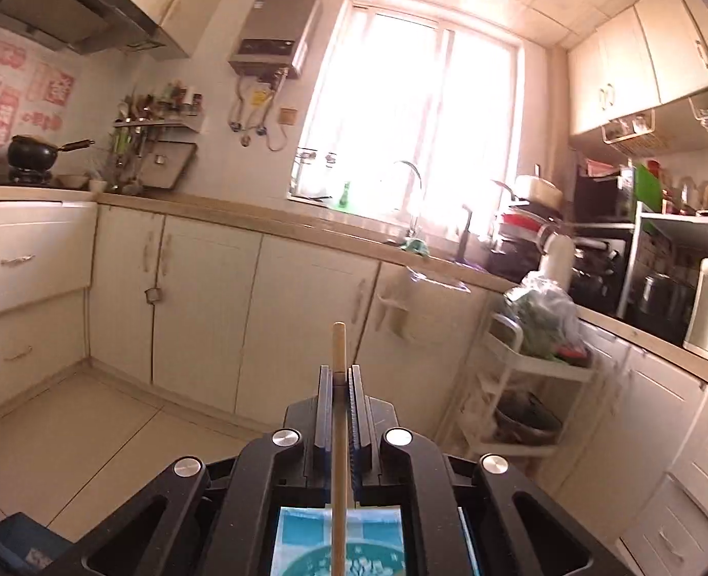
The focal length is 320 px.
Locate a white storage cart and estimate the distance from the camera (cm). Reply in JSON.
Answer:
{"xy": [531, 388], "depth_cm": 94.2}

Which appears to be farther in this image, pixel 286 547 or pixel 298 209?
pixel 298 209

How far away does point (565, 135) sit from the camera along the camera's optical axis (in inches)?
51.47

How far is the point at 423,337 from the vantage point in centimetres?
85.4

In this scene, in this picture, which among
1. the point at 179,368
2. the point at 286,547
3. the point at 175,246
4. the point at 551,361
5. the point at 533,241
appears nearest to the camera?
the point at 286,547

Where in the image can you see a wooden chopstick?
(339, 455)

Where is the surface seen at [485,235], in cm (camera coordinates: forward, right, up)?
(153.2, 68.5, 27.5)

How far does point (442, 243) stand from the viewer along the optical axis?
4.940ft

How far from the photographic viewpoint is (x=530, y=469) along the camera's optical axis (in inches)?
34.37

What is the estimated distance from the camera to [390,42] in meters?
1.407

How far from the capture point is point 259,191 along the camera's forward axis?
142.3 centimetres

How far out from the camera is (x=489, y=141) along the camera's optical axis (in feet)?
4.891

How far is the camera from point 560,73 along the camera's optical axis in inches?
49.37

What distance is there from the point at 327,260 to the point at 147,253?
64.1 cm

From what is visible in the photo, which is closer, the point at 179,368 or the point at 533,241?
the point at 179,368

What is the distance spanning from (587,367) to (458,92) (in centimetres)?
150.3

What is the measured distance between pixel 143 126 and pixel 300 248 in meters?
1.201

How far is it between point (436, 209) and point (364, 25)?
1.209 meters

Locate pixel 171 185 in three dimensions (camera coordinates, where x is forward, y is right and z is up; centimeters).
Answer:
(128.6, -87.7, 50.7)
